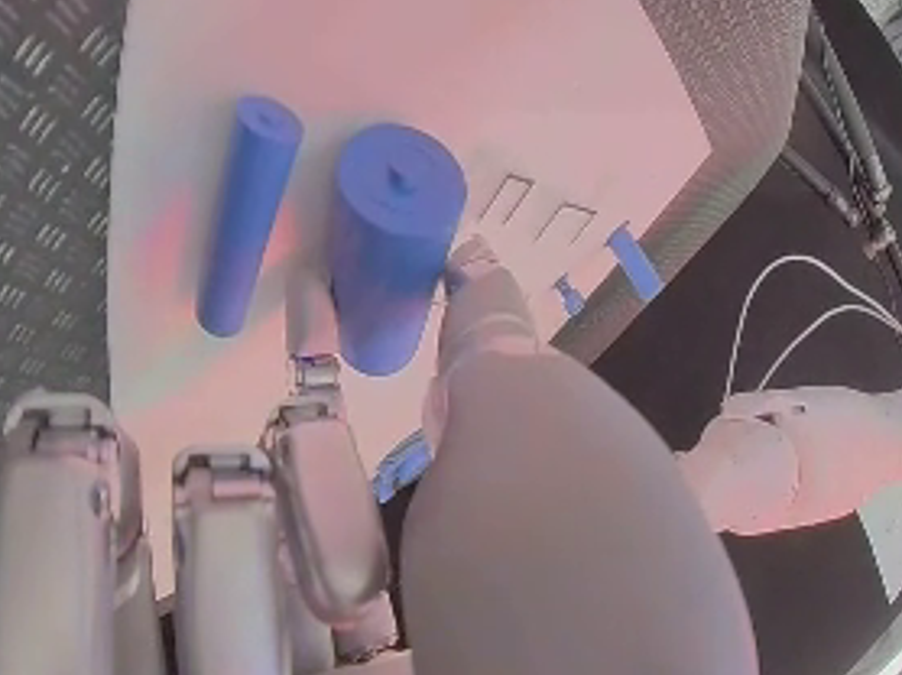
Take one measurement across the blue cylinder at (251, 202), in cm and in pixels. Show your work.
Physical span: about 4.8 cm
Edge pixels: (224, 334), (273, 102)
Span in pixels = sqrt((273 - 224)^2 + (334 - 102)^2) = 237 px
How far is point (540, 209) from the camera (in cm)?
17.9
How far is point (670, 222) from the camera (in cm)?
37.2
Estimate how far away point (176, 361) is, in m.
0.13
